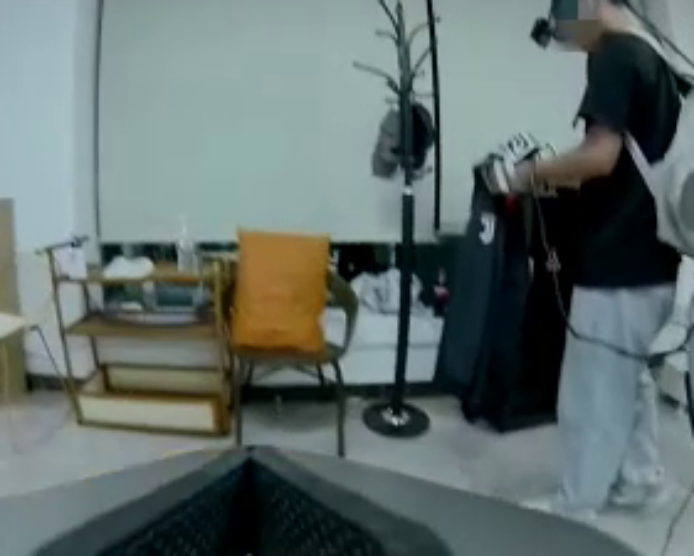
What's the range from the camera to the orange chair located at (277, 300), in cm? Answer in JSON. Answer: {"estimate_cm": 145.7}
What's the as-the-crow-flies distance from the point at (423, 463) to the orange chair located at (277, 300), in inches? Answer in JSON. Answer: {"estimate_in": 33.4}
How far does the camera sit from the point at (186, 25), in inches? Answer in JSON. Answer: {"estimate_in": 59.8}
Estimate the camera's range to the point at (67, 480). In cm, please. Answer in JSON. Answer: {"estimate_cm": 95.9}
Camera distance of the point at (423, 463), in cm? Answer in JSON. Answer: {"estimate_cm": 139.1}
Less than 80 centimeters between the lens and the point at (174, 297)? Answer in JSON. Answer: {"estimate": false}
